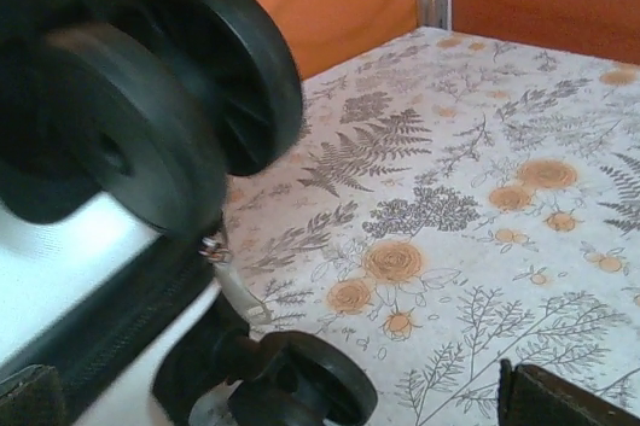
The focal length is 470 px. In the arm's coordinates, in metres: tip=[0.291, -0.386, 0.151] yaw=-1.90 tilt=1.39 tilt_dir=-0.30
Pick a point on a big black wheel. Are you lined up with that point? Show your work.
Big black wheel: pixel (129, 122)
Going straight down, the gripper lands: below the picture
Offset right in the picture ≈ -0.024 m
Offset up in the picture ≈ 0.039 m
Picture right, in the arm's axes = (cos(yaw), sin(yaw)) = (cos(-1.90), sin(-1.90)) = (-0.323, -0.946)
Picture up, in the arm's axes = (-sin(yaw), cos(yaw)) = (0.946, -0.323)
Move = offset right × picture right + offset up × picture up = -0.024 × (-0.323, -0.946) + 0.039 × (0.946, -0.323) = (0.045, 0.010) m
Target = tip + move = (0.291, -0.386) + (0.045, 0.010) = (0.336, -0.376) m
Length of the move = √(0.045² + 0.010²) = 0.046 m
Lined up (within 0.02 m)? 0.046 ≥ 0.02, so no
